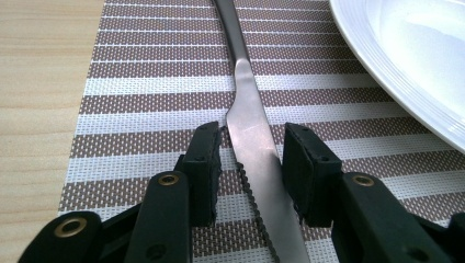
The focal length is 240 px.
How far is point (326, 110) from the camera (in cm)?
13.5
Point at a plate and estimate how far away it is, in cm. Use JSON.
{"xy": [404, 34], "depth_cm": 16.8}
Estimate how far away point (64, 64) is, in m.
0.129
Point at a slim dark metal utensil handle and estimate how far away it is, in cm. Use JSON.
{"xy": [233, 35], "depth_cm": 15.0}
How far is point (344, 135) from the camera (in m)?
0.128
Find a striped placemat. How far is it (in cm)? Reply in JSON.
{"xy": [159, 91], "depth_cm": 12.7}
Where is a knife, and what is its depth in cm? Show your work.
Position in the image: (253, 146)
Edges: (231, 139), (269, 128)
Apparent size = √((269 − 231)² + (139 − 128)²) = 40 px
Real size ≈ 2.0 cm
Depth = focal length × real size / apparent size = 240 × 2.0 / 40 = 12.0 cm
